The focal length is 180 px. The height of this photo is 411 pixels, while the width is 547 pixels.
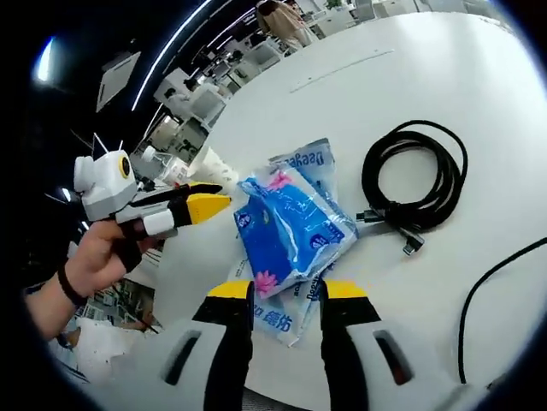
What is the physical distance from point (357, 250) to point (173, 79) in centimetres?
486.3

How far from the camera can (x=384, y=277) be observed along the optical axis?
0.378ft

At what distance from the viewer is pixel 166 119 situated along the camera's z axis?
369.3 cm

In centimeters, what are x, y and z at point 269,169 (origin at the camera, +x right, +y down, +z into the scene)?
(-1.7, -4.3, 25.4)

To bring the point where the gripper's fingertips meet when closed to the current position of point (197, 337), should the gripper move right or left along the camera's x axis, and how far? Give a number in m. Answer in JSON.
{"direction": "left", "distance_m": 0.047}

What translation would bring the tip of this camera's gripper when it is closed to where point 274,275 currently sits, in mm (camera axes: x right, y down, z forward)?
(-18, 16, 33)

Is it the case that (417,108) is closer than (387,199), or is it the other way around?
(387,199)

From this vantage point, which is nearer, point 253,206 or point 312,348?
point 312,348

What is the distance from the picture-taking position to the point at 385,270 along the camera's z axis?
11.8cm

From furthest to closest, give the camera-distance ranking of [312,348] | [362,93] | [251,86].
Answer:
[251,86] → [362,93] → [312,348]

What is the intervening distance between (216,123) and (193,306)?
0.78 metres

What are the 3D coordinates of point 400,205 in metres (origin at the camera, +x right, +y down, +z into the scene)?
(0.094, 0.004, 0.121)

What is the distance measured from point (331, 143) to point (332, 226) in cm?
12.7

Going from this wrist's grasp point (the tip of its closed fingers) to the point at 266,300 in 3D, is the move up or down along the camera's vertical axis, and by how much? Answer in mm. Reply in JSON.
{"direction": "down", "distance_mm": 45}

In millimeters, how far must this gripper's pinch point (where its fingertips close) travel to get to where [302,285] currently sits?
29

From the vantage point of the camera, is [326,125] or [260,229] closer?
[260,229]

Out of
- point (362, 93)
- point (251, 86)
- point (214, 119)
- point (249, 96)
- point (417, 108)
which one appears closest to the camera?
point (417, 108)

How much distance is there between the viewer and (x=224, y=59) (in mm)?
2606

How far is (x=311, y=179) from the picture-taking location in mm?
201

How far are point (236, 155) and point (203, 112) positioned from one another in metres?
2.24

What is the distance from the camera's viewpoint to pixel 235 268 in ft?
0.67

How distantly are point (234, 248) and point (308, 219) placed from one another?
0.427ft

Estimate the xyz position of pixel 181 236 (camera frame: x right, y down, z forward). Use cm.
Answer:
(-24.5, 9.0, 38.7)

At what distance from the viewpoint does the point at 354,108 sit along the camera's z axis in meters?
0.23

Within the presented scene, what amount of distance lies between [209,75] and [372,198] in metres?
4.10

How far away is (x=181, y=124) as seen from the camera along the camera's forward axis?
11.650 ft

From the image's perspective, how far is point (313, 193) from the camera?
0.18m
